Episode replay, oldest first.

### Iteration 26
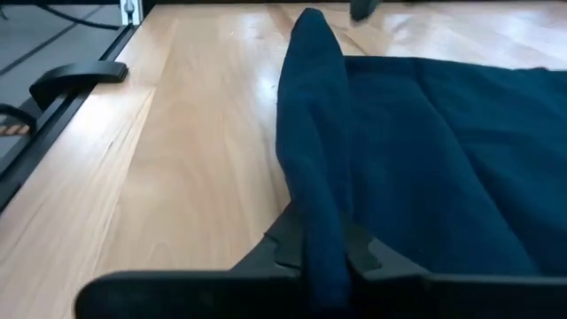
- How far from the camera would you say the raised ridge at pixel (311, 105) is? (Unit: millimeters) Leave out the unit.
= 150
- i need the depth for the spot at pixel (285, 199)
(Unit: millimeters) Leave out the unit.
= 115
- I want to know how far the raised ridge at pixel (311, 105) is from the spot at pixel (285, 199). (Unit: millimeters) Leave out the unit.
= 58
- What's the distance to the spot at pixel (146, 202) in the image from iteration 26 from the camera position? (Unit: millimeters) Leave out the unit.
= 111

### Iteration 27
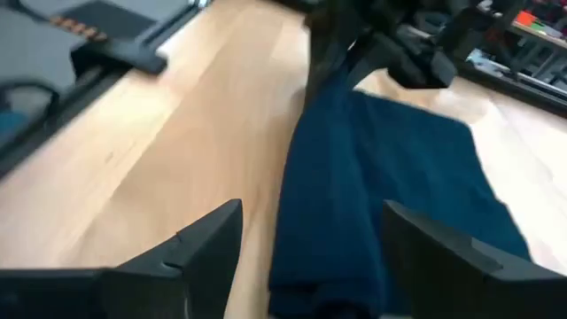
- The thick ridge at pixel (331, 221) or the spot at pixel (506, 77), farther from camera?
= spot at pixel (506, 77)

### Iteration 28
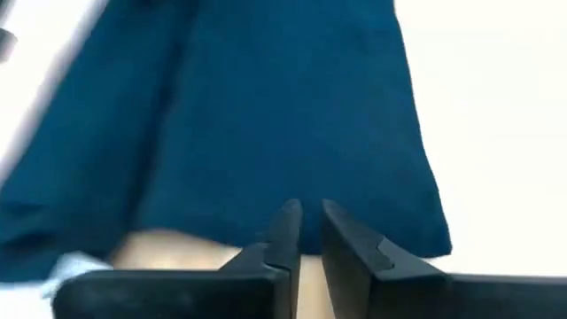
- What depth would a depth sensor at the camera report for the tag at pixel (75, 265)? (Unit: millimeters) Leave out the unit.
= 128
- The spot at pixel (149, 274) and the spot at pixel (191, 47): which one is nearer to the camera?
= spot at pixel (149, 274)
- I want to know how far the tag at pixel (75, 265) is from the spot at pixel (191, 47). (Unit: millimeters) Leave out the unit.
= 135
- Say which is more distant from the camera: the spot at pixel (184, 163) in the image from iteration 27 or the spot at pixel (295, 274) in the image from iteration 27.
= spot at pixel (184, 163) in the image from iteration 27
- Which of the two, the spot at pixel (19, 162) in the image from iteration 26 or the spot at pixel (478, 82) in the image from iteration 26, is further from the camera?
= spot at pixel (478, 82) in the image from iteration 26
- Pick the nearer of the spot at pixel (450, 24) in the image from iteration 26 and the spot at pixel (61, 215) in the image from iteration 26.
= spot at pixel (61, 215) in the image from iteration 26
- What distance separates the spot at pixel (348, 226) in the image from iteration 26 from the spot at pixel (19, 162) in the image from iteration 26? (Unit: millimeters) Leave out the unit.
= 150
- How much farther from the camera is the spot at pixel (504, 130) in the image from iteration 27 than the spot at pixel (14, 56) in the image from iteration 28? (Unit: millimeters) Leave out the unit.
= 161
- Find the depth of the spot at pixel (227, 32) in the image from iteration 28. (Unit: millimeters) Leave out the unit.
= 183
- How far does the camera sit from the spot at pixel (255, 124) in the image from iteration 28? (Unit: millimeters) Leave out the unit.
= 157
